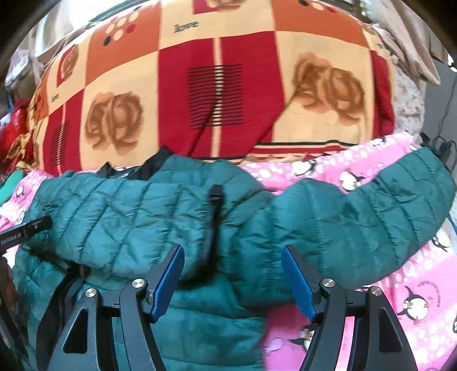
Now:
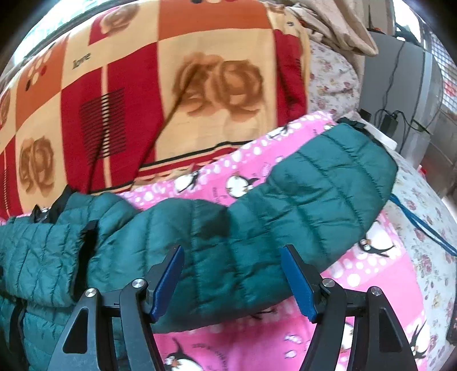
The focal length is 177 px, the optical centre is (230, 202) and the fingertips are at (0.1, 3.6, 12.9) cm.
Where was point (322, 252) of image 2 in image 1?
[415, 239]
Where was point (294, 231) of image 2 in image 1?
[399, 222]
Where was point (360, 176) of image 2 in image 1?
[436, 190]
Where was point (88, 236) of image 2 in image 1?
[217, 200]
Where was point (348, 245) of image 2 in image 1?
[428, 237]
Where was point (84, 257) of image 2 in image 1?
[215, 222]
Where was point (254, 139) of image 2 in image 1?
[358, 143]
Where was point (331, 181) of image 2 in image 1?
[420, 189]
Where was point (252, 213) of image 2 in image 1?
[368, 204]
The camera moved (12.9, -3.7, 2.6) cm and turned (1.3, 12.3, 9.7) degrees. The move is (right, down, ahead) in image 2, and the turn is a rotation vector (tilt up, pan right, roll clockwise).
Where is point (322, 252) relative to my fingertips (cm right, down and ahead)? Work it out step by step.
Same point in image 1: (415, 239)
Lens distortion: too large to triangulate
Estimated depth ≈ 15.4 cm
Right of the camera ≈ 9.1 cm
Down from the camera ≈ 4.9 cm
From the fingertips = (right, down, depth) − fingertips = (9.1, 4.9, 15.4) − (0.1, 3.6, 12.9) = (9.0, 1.3, 2.5) cm
Would the fingertips close on that exact spot? no
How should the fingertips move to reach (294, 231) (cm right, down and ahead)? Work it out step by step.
Same point in image 1: (399, 222)
Lens distortion: too large to triangulate
Estimated depth ≈ 17.8 cm
Right of the camera ≈ 6.9 cm
Down from the camera ≈ 3.1 cm
From the fingertips = (right, down, depth) − fingertips = (6.9, 3.1, 17.8) − (0.1, 3.6, 12.9) = (6.8, -0.5, 4.9) cm
Would the fingertips close on that exact spot? no
